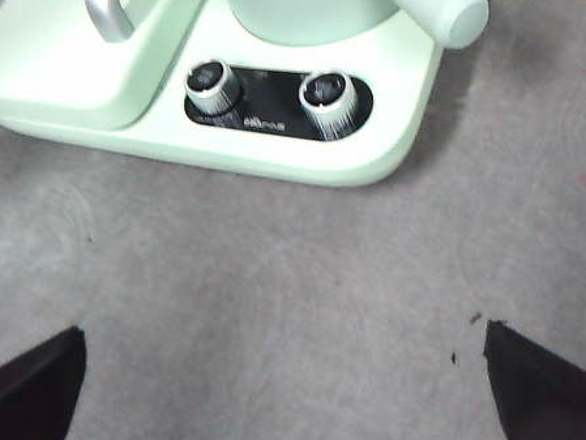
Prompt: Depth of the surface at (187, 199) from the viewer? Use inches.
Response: 17.3 inches or so.

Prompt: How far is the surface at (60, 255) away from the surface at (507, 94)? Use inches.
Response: ~13.6 inches

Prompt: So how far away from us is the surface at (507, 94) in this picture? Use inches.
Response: The surface at (507, 94) sits about 15.6 inches away.

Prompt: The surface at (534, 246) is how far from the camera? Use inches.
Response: I'd estimate 13.6 inches.

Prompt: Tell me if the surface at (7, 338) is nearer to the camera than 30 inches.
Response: Yes.

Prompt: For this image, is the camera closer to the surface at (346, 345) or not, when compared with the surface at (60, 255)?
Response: Yes.

